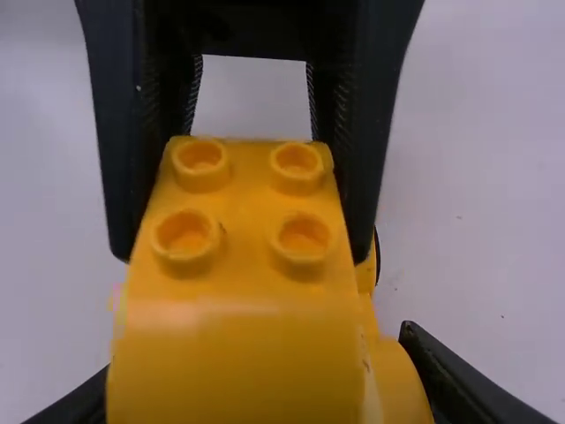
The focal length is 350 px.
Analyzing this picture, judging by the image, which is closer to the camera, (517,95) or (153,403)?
(153,403)

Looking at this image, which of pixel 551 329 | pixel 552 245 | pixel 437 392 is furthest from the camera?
pixel 552 245

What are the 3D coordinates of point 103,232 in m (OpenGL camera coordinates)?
(-0.071, -0.007, -0.136)

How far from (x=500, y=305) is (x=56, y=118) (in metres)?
0.224

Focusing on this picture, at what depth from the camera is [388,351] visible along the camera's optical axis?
2.86 inches

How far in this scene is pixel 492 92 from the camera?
0.672 feet

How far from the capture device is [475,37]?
0.254 metres

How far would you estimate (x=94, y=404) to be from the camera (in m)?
0.057

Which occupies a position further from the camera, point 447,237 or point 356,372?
point 447,237

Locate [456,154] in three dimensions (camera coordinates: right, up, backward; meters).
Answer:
(0.084, 0.030, -0.167)

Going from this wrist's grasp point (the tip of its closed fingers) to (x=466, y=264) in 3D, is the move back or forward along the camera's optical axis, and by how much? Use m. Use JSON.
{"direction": "forward", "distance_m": 0.032}

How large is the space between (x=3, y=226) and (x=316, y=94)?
13.4 cm

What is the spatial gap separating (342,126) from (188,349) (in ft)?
0.144

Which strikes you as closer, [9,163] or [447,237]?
[447,237]

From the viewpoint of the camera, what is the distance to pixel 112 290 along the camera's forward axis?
12.0 cm

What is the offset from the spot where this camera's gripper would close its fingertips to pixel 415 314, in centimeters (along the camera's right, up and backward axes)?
(4.3, 0.2, -2.0)

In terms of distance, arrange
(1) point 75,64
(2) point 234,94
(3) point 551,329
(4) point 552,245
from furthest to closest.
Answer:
1. (1) point 75,64
2. (2) point 234,94
3. (4) point 552,245
4. (3) point 551,329

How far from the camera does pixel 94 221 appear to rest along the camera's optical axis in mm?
139

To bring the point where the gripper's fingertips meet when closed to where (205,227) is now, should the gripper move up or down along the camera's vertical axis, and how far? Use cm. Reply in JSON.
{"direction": "up", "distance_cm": 3.3}

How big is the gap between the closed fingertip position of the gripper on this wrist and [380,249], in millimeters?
56

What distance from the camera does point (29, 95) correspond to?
199 millimetres

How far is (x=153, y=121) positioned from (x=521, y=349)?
123 millimetres

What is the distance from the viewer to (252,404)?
0.049m

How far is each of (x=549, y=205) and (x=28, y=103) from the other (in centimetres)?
26.8

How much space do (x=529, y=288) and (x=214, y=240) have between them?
121 mm

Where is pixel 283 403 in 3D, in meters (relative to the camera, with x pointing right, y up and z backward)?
(0.000, -0.027, -0.050)

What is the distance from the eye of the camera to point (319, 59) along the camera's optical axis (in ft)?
0.315
